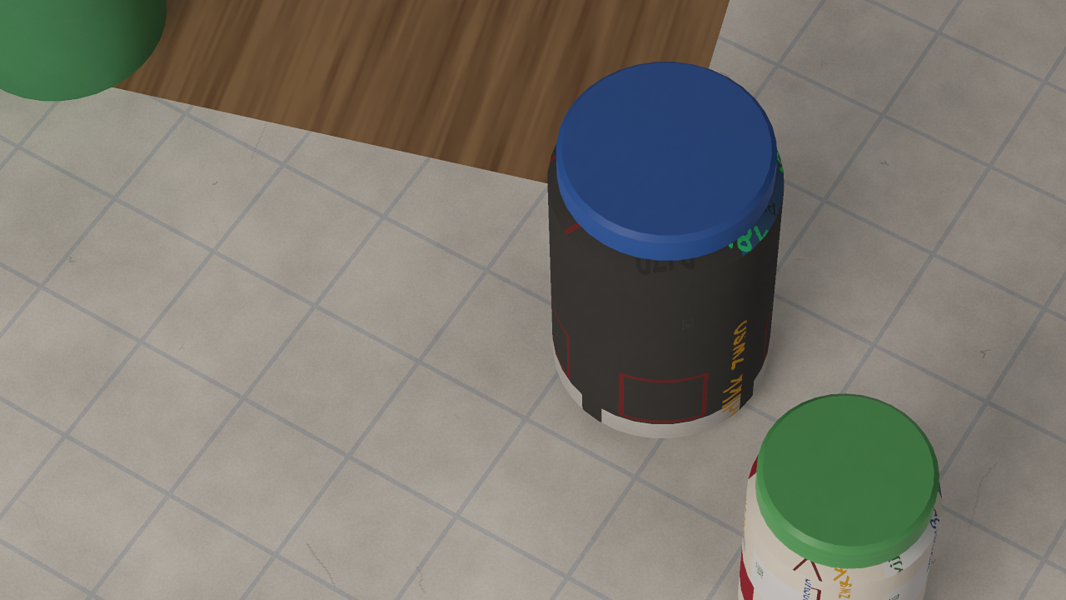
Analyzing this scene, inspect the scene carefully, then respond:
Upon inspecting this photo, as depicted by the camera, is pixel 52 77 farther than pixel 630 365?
Yes

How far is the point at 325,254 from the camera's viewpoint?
1.150 metres

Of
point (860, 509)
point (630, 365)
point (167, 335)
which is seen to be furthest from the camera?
point (167, 335)

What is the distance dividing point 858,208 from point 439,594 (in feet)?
0.785

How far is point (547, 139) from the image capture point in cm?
117.7

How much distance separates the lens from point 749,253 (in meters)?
1.004

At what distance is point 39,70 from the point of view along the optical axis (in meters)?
1.175

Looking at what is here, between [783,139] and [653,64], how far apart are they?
165 mm

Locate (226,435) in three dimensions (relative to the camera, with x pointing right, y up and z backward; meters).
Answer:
(-0.119, -0.053, -1.107)

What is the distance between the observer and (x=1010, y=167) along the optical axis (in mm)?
1165

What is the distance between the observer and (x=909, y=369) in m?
1.116

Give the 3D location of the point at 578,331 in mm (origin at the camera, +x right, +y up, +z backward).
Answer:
(17, -12, -1056)

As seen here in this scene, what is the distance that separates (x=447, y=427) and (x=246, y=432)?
0.078 meters

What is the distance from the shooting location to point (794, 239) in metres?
1.149

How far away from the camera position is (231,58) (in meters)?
1.203

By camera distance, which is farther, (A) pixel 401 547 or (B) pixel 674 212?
(A) pixel 401 547

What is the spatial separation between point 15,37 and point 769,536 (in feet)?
1.277
